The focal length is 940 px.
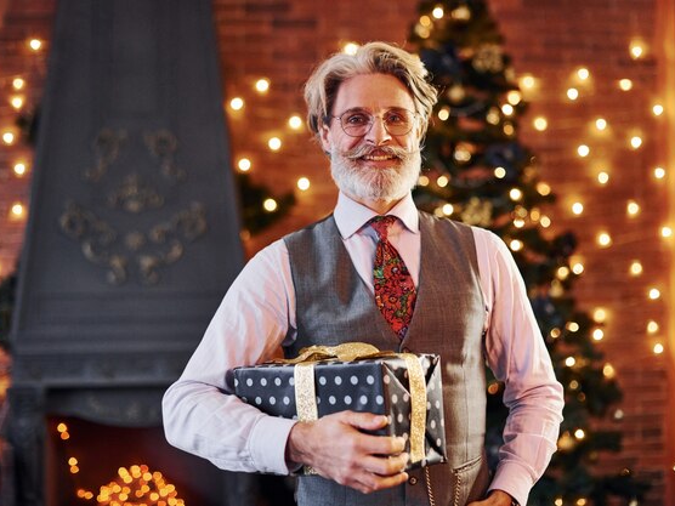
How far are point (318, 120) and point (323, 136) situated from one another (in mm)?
31

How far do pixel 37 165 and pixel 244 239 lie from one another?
3.00 feet

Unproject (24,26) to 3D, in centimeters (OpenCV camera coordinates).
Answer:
(-144, -105, 432)

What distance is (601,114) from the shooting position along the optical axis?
15.0 ft

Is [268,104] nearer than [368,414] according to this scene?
No

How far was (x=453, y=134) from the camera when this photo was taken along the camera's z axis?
12.0ft

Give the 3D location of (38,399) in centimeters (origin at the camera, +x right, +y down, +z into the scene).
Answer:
(-122, 60, 383)

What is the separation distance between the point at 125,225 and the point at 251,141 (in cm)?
78

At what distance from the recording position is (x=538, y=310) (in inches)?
145

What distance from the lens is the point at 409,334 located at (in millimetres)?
1547

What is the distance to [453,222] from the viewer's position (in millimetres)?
1753

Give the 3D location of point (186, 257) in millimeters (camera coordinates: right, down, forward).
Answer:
(-631, 20, 3919)

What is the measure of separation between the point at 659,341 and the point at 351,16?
2.16 metres

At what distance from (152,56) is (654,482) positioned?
309 cm

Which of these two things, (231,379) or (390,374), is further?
(231,379)

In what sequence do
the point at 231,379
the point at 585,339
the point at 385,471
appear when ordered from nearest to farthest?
the point at 385,471
the point at 231,379
the point at 585,339

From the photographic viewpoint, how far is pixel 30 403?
12.6 ft

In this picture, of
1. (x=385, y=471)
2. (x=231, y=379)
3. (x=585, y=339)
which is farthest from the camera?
(x=585, y=339)

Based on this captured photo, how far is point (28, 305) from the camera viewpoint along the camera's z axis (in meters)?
3.86

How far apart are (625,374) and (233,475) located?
200 centimetres

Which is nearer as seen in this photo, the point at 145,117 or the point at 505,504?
the point at 505,504

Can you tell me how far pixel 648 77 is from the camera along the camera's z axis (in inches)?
181

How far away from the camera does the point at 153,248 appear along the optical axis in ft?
12.9
